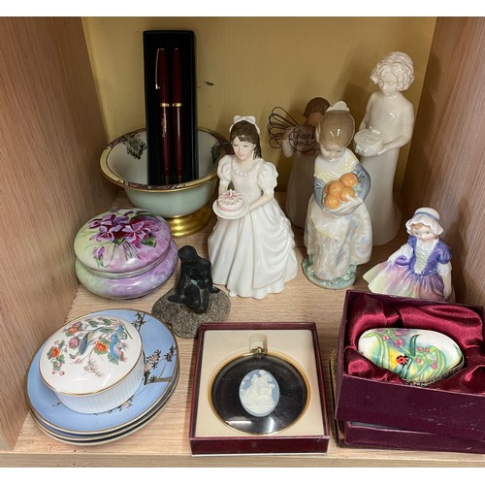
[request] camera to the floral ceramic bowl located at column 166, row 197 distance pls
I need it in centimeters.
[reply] 93.9 centimeters
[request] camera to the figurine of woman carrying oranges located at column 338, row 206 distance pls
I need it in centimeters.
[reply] 86.0 centimeters
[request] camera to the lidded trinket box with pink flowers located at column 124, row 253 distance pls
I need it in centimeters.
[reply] 87.6 centimeters
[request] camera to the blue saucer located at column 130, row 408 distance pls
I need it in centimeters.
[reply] 79.0 centimeters
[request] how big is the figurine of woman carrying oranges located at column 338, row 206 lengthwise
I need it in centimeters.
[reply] 18.7 centimeters
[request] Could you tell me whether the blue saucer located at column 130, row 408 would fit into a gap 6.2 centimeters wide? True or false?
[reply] false
